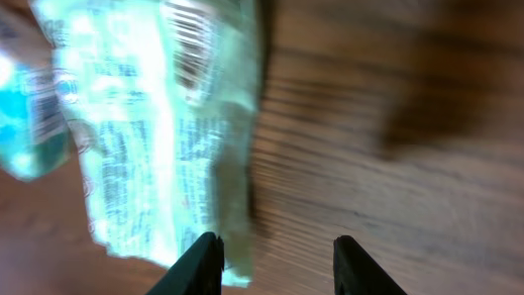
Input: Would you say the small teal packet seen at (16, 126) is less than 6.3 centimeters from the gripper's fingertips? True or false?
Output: False.
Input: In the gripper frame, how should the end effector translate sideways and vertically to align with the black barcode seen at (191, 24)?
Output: The gripper should go 26 millimeters to the left and 60 millimeters up.
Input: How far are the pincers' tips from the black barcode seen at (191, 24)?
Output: Close to 69 millimeters.
